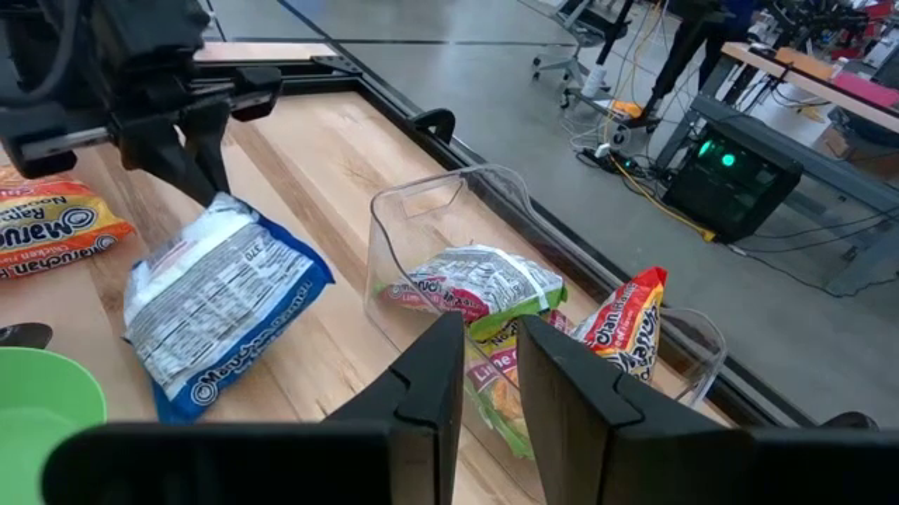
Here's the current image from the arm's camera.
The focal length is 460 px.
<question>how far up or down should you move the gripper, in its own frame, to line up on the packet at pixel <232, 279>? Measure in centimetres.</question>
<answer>5.6 down</answer>
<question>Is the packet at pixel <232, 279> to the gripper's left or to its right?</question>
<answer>left</answer>
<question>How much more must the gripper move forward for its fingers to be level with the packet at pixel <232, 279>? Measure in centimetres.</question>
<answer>15.9</answer>
